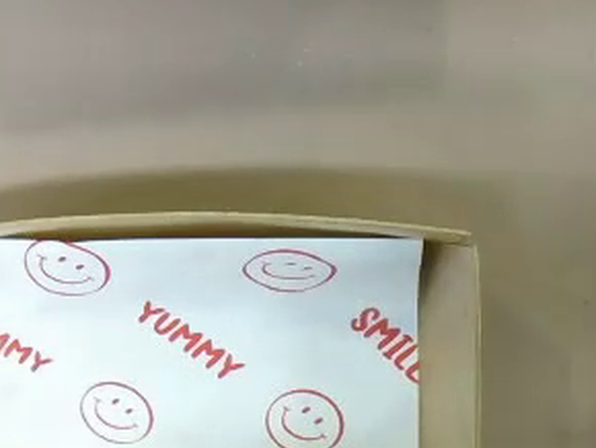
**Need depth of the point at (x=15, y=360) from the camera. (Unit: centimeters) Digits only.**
15.9

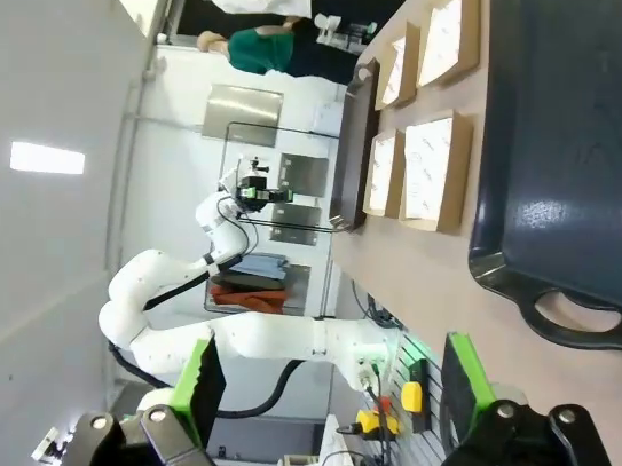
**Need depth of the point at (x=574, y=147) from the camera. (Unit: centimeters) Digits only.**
27.1

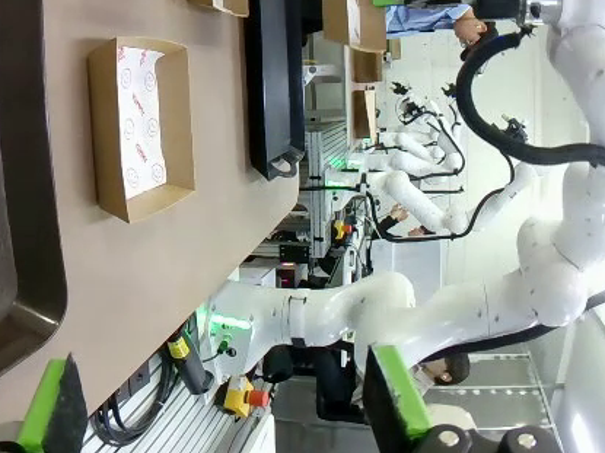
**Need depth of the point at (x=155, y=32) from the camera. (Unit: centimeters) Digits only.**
47.1

